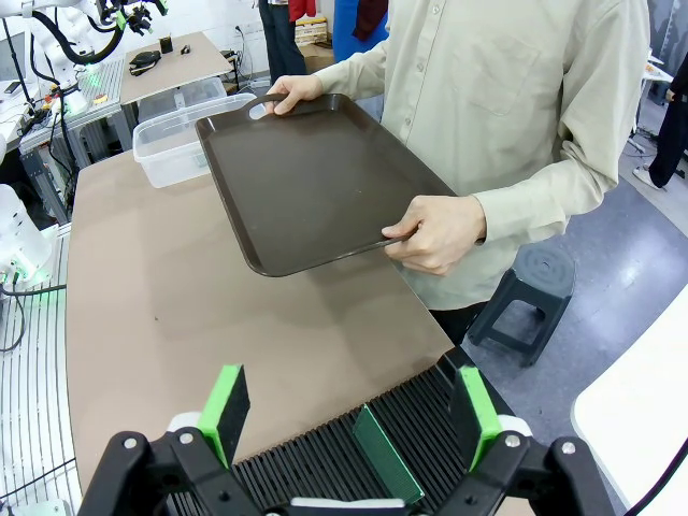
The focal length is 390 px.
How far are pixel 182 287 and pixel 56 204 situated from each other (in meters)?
1.868

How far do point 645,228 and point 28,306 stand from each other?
10.501 feet

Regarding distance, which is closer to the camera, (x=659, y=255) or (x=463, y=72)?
(x=463, y=72)

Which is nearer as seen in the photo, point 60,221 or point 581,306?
point 581,306

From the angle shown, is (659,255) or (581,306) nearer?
(581,306)

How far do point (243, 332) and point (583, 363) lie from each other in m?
1.531

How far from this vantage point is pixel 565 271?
1.308 m

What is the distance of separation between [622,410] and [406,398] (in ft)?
1.216

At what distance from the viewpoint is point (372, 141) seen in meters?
0.639

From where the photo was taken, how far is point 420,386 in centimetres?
50.2

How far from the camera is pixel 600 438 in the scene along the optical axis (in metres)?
0.448

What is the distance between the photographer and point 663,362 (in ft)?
1.711

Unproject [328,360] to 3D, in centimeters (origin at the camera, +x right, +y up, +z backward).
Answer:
(-2.3, -13.2, -54.8)

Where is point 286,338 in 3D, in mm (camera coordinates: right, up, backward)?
(-87, -104, -571)

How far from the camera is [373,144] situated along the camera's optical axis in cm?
63.6

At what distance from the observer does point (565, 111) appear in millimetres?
430

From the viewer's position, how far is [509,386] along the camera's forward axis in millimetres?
1401
